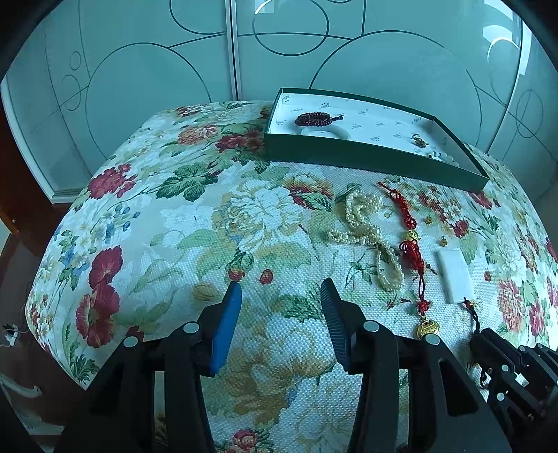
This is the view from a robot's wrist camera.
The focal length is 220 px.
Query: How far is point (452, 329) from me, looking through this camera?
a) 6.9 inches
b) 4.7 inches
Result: b) 4.7 inches
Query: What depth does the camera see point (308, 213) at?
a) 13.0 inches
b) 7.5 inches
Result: b) 7.5 inches
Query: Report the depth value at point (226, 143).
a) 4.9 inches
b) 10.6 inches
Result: b) 10.6 inches
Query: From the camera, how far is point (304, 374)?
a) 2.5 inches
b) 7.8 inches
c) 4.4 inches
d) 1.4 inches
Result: c) 4.4 inches
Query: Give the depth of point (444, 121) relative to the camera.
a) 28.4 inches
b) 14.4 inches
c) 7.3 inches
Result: b) 14.4 inches
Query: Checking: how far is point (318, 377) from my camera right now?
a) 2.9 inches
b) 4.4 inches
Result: b) 4.4 inches
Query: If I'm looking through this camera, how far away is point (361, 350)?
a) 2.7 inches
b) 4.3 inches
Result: a) 2.7 inches
